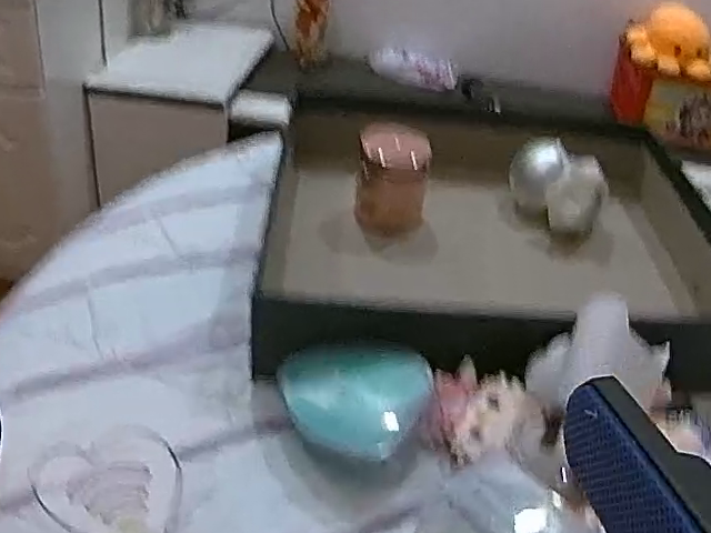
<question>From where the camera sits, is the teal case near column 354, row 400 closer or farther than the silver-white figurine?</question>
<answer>closer</answer>
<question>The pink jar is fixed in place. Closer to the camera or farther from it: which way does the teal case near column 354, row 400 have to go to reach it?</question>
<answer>farther</answer>
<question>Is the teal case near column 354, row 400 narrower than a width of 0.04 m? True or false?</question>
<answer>false</answer>
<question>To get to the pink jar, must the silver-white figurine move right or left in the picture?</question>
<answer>left</answer>
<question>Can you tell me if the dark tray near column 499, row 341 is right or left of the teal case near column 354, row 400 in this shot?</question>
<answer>right</answer>
